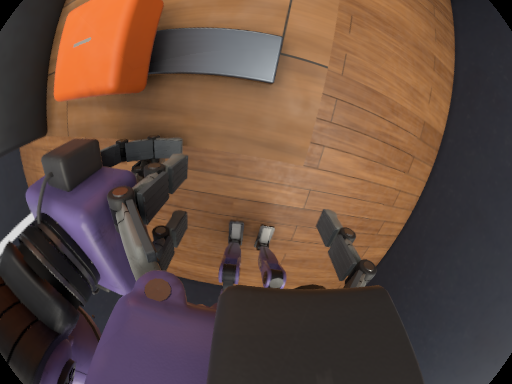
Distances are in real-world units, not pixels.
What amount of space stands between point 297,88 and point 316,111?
0.03 metres

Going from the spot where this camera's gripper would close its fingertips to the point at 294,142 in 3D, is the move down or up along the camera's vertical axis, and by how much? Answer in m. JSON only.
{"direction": "up", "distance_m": 0.066}

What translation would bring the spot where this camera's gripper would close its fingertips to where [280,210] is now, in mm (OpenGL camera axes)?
(156, -102, -992)

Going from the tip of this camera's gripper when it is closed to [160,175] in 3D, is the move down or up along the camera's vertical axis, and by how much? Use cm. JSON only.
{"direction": "up", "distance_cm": 2.5}

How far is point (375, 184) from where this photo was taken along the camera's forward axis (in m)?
1.06

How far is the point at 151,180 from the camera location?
3.51 inches

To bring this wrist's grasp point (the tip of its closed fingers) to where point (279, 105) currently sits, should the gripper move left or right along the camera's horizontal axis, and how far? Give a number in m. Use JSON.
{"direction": "right", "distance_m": 0.023}

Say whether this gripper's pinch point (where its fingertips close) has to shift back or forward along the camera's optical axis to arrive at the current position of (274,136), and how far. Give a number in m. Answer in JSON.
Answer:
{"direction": "forward", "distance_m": 0.024}

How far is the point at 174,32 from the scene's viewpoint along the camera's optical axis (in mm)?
113

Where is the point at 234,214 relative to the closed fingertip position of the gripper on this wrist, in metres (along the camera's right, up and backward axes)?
(-0.138, -0.130, -1.007)

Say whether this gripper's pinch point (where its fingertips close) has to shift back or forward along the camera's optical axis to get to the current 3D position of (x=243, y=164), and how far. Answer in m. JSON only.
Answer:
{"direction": "forward", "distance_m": 0.852}

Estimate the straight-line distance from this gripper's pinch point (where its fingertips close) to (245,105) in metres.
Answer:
0.10

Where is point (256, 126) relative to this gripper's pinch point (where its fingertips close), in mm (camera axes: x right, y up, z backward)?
(1, 80, -19)

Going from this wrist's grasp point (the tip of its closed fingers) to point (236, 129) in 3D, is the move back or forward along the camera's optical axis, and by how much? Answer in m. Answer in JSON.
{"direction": "forward", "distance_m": 0.021}

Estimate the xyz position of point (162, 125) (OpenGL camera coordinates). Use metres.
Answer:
(-0.101, 0.072, -0.170)

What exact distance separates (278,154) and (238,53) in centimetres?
10.9

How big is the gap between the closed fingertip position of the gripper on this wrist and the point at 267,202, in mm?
969

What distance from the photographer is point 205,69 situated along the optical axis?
134 mm

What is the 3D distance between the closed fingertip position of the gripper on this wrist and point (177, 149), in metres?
0.10

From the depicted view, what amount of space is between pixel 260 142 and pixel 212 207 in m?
1.01
